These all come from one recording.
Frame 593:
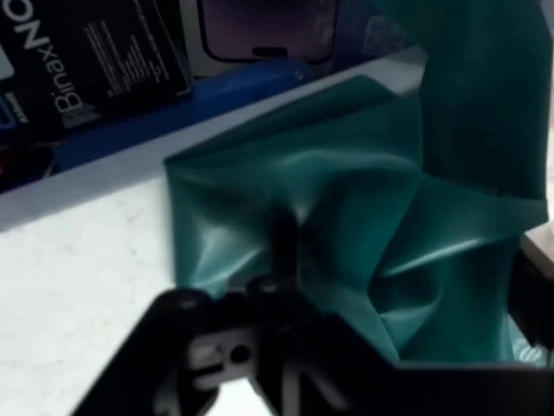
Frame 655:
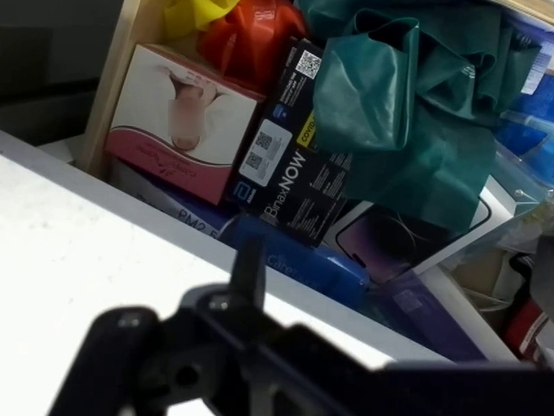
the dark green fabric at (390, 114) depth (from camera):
16.3 inches
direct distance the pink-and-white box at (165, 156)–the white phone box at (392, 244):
10.0 inches
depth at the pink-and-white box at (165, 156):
20.8 inches
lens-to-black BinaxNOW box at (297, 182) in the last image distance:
19.7 inches
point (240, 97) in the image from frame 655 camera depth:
19.4 inches
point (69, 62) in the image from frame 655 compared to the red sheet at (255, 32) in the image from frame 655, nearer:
the red sheet at (255, 32) in the image from frame 655
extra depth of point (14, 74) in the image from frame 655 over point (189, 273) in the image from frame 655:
2.8 inches
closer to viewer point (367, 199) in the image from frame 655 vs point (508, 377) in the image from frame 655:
point (508, 377) in the image from frame 655
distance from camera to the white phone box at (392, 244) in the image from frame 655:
20.1 inches
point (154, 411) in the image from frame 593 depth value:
3.3 inches
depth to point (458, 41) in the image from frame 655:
16.6 inches
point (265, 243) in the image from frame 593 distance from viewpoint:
6.1 inches
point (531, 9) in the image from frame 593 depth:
5.2 inches
